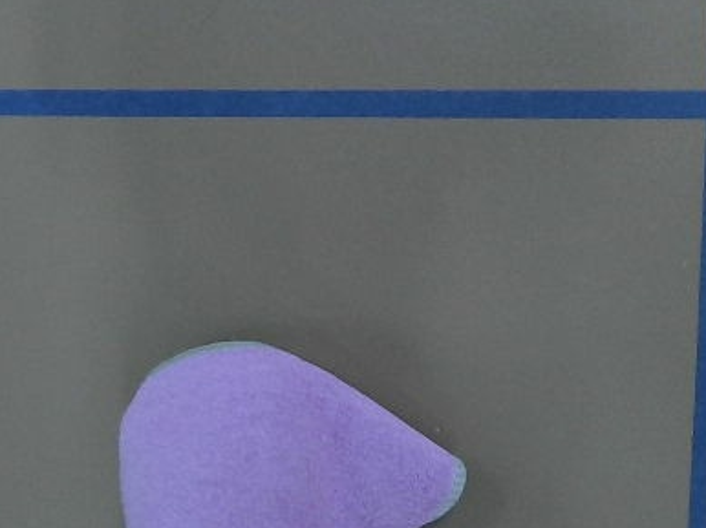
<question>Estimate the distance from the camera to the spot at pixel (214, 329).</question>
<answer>About 12.6 inches</answer>
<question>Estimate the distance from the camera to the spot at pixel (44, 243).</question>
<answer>About 12.7 inches</answer>
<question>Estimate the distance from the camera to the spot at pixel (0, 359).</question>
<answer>About 13.0 inches</answer>
